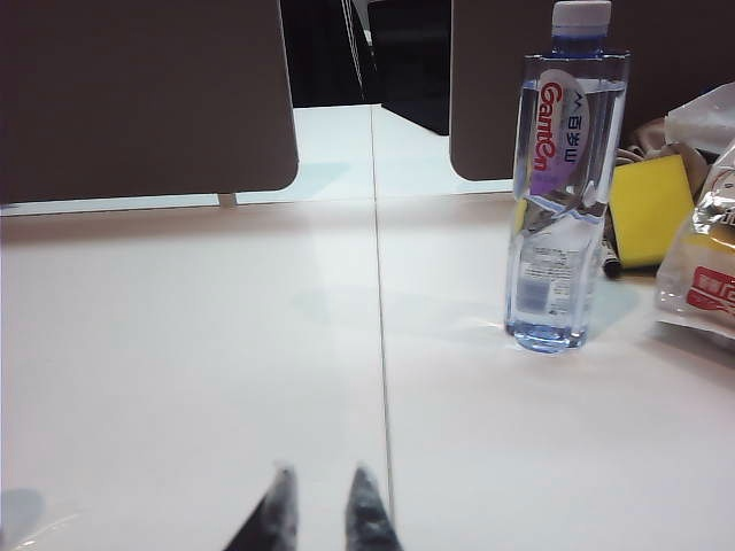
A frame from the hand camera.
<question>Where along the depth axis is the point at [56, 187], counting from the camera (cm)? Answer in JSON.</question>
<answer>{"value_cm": 67.5}</answer>
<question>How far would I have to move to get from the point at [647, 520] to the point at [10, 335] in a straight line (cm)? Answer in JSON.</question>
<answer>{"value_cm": 48.5}</answer>
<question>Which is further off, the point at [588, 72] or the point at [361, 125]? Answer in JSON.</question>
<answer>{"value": "point at [361, 125]"}</answer>
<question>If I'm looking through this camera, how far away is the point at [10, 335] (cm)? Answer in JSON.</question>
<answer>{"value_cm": 44.3}</answer>
